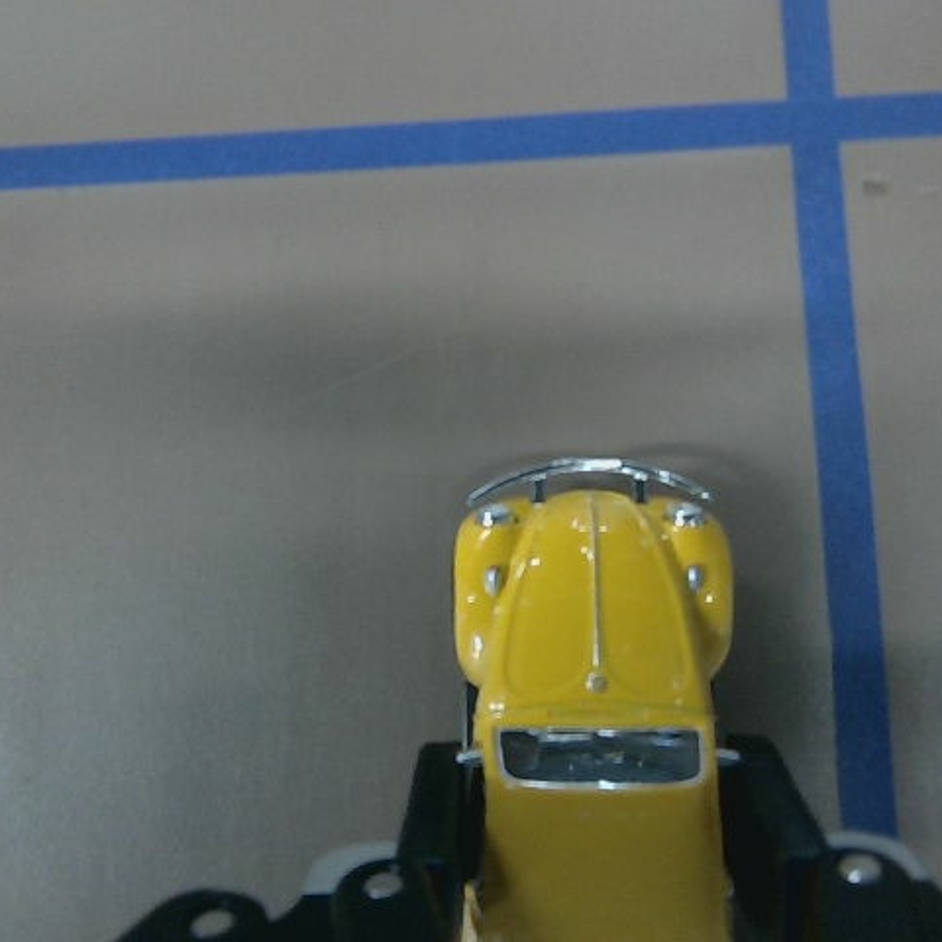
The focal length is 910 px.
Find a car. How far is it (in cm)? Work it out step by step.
Pixel: (591, 589)
Endpoints: (475, 699), (711, 699)
Span in pixels = 711 - 475 = 236 px
True span ~ 3.7 cm
Depth = focal length * true span / span in pixels = 910 * 3.7 / 236 = 14.3 cm
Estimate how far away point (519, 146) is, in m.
0.20
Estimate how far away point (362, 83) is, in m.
0.20
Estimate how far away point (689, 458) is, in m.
0.19
